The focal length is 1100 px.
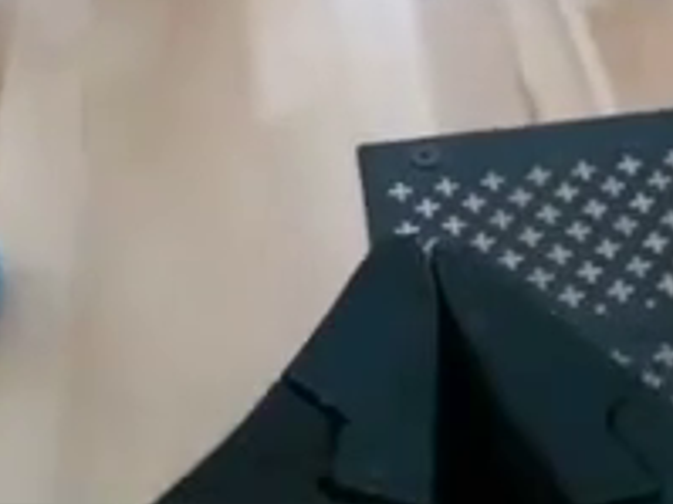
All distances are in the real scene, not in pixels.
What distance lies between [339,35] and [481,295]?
533mm

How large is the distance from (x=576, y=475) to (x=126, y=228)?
496 mm

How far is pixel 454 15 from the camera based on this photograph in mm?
615

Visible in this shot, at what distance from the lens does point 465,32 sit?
605mm

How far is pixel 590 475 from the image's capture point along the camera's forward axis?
6.6cm

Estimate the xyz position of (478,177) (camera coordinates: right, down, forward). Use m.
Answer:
(0.049, -0.027, 0.381)

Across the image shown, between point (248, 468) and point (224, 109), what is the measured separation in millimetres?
531

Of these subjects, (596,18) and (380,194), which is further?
(596,18)

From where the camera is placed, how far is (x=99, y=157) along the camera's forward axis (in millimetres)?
573

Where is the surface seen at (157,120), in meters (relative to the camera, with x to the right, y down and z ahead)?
(-0.096, -0.072, 0.586)

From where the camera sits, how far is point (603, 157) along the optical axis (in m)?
0.382

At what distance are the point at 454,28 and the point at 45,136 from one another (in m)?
0.233

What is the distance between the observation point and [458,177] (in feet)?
1.251

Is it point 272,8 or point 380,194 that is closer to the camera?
point 380,194

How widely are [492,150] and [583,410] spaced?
32.0cm

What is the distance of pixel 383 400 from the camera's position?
74mm

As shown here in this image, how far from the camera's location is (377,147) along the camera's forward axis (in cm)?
39.2

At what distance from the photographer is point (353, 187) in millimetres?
552

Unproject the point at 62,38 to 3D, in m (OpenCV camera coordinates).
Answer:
(-0.159, -0.124, 0.626)

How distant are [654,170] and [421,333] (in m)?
0.313
